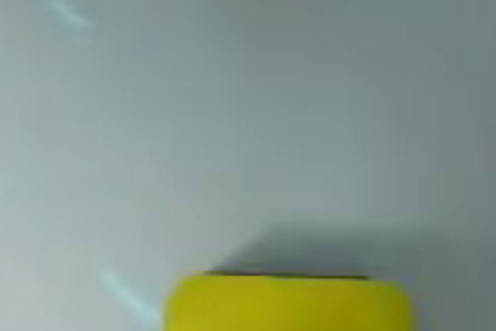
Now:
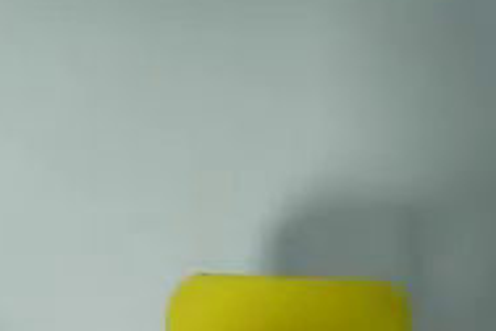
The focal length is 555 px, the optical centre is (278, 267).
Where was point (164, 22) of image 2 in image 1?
out of view
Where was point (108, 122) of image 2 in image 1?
out of view
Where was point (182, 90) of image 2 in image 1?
out of view
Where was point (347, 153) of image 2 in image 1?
out of view
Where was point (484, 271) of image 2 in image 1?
out of view
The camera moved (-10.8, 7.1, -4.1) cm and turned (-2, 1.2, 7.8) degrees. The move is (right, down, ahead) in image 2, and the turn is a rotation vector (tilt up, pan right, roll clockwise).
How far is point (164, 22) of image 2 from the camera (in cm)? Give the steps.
Same point in image 1: out of view, so can't triangulate
Estimated depth ~ 17.6 cm
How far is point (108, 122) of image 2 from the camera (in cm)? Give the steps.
Same point in image 1: out of view, so can't triangulate
Estimated depth ~ 17.7 cm
